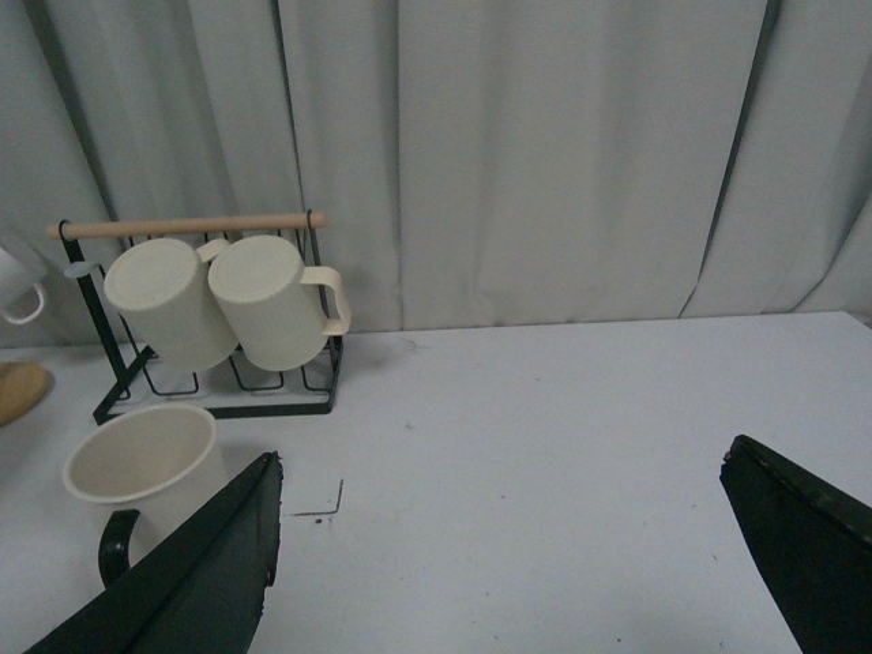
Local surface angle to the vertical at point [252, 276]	61 deg
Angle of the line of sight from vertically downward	60 deg
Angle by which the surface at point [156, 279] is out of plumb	58 deg
